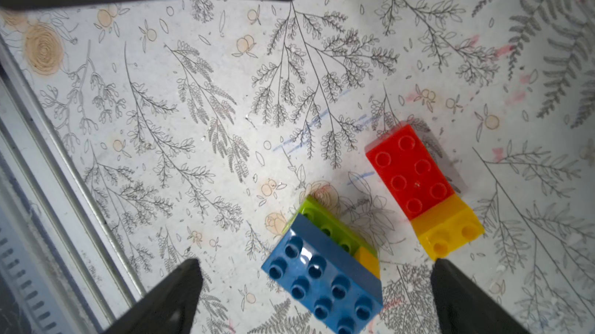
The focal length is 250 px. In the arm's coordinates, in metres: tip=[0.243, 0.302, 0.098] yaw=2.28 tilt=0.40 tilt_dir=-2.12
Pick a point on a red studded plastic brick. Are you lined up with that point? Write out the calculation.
Red studded plastic brick: pixel (406, 167)
Going straight down, the gripper lands at: (332, 196)
Offset right in the picture ≈ 0.046 m
Offset up in the picture ≈ 0.025 m
Picture right, in the arm's axes = (cos(yaw), sin(yaw)) = (cos(2.28), sin(2.28)) = (-0.651, 0.759)
Picture up, in the arm's axes = (-sin(yaw), cos(yaw)) = (-0.759, -0.651)
Move = offset right × picture right + offset up × picture up = 0.046 × (-0.651, 0.759) + 0.025 × (-0.759, -0.651) = (-0.049, 0.019) m
Goal = tip + move = (0.243, 0.302) + (-0.049, 0.019) = (0.194, 0.321) m
Distance to move = √((-0.049)² + 0.019²) = 0.053 m
Lined up (within 0.02 m)? 0.053 ≥ 0.02, so no
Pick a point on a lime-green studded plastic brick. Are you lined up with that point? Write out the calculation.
Lime-green studded plastic brick: pixel (335, 229)
Going straight down, the gripper lands at: (332, 196)
Offset right in the picture ≈ 0.002 m
Offset up in the picture ≈ -0.019 m
Picture right, in the arm's axes = (cos(yaw), sin(yaw)) = (cos(2.28), sin(2.28)) = (-0.651, 0.759)
Picture up, in the arm's axes = (-sin(yaw), cos(yaw)) = (-0.759, -0.651)
Move = offset right × picture right + offset up × picture up = 0.002 × (-0.651, 0.759) + (-0.019) × (-0.759, -0.651) = (0.013, 0.014) m
Goal = tip + move = (0.243, 0.302) + (0.013, 0.014) = (0.256, 0.316) m
Distance to move = √(0.013² + 0.014²) = 0.019 m
Lined up (within 0.02 m)? 0.019 < 0.02, so yes
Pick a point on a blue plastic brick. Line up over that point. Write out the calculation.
Blue plastic brick: pixel (308, 264)
Going straight down, the gripper lands at: (332, 196)
Offset right in the picture ≈ -0.010 m
Offset up in the picture ≈ -0.021 m
Picture right, in the arm's axes = (cos(yaw), sin(yaw)) = (cos(2.28), sin(2.28)) = (-0.651, 0.759)
Picture up, in the arm's axes = (-sin(yaw), cos(yaw)) = (-0.759, -0.651)
Move = offset right × picture right + offset up × picture up = -0.010 × (-0.651, 0.759) + (-0.021) × (-0.759, -0.651) = (0.022, 0.006) m
Goal = tip + move = (0.243, 0.302) + (0.022, 0.006) = (0.265, 0.308) m
Distance to move = √(0.022² + 0.006²) = 0.023 m
Lined up before the move (within 0.02 m)? 0.023 ≥ 0.02, so no
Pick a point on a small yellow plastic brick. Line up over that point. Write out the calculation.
Small yellow plastic brick: pixel (448, 226)
Going straight down, the gripper lands at: (332, 196)
Offset right in the picture ≈ 0.064 m
Offset up in the picture ≈ 0.001 m
Picture right, in the arm's axes = (cos(yaw), sin(yaw)) = (cos(2.28), sin(2.28)) = (-0.651, 0.759)
Picture up, in the arm's axes = (-sin(yaw), cos(yaw)) = (-0.759, -0.651)
Move = offset right × picture right + offset up × picture up = 0.064 × (-0.651, 0.759) + 0.001 × (-0.759, -0.651) = (-0.042, 0.048) m
Goal = tip + move = (0.243, 0.302) + (-0.042, 0.048) = (0.201, 0.350) m
Distance to move = √((-0.042)² + 0.048²) = 0.064 m
Lined up before the move (within 0.02 m)? 0.064 ≥ 0.02, so no
